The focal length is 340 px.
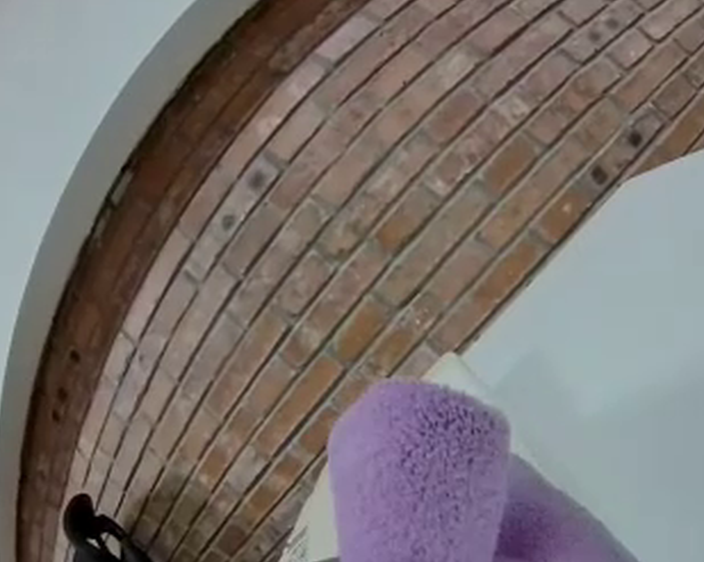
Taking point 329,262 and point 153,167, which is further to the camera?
point 153,167

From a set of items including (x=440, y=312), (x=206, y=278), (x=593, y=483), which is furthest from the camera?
(x=206, y=278)

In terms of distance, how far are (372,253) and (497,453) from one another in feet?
1.676

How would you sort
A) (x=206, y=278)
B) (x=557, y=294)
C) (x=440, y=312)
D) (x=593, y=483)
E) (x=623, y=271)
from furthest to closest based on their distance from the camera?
(x=206, y=278) → (x=440, y=312) → (x=557, y=294) → (x=623, y=271) → (x=593, y=483)

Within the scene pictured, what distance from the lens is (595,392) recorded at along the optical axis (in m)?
0.177

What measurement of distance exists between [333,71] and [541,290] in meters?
0.495

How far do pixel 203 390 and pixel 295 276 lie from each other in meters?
0.281

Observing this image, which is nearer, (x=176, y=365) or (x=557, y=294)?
(x=557, y=294)

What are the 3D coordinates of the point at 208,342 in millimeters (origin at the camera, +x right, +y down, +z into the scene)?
(-265, 102, 624)

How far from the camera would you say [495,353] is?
0.409m

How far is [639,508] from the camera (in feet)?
0.291

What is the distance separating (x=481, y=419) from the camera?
67 mm

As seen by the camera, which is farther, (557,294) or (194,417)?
(194,417)

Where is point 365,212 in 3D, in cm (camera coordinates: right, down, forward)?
(2.0, -11.0, 57.2)

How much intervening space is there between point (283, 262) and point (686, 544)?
59.5 cm

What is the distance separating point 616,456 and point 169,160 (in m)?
0.770

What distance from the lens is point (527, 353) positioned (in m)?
0.321

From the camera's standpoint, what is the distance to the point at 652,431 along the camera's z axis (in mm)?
114

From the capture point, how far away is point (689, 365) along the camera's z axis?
12.2 cm

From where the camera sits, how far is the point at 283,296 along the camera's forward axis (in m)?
0.595

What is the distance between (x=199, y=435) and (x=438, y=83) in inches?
30.28

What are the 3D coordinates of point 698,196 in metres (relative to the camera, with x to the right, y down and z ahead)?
(0.310, -0.105, 0.233)

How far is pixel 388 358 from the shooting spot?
558mm
